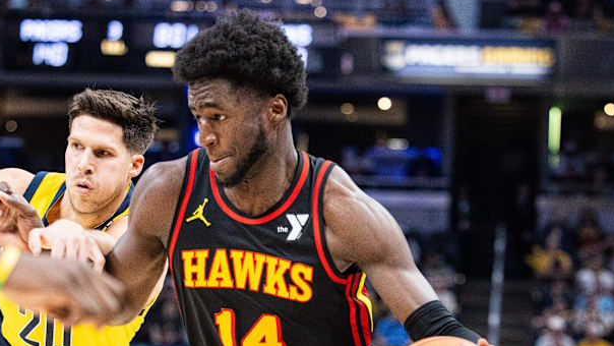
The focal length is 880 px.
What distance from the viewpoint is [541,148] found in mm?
16286

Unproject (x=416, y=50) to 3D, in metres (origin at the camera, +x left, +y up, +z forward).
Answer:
(-1.66, 1.86, 13.48)

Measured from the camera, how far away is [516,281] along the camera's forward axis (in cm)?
1436

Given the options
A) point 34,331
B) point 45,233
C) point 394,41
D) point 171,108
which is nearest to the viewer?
point 45,233

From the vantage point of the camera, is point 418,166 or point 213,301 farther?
point 418,166

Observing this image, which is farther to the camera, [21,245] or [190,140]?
[190,140]

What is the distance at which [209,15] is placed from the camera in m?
12.4

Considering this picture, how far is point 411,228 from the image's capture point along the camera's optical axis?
14853 millimetres

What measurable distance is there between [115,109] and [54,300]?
1690 millimetres

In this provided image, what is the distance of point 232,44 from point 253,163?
0.43m

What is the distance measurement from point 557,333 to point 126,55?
6.83 m

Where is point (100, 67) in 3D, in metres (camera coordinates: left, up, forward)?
(2.92, 1.48, 12.39)

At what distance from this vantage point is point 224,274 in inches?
126

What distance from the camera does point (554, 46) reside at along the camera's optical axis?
13.6 m

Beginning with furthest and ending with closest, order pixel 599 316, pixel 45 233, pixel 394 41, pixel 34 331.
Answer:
1. pixel 394 41
2. pixel 599 316
3. pixel 34 331
4. pixel 45 233

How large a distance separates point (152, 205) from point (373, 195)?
39.1 ft

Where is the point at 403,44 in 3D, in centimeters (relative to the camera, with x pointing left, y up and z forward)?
(-146, 196, 1348)

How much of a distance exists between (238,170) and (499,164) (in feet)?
46.8

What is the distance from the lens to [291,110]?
3332 mm

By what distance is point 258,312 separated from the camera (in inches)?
126

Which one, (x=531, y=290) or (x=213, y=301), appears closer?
(x=213, y=301)

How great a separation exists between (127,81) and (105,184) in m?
10.3

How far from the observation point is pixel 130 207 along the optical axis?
11.2 feet
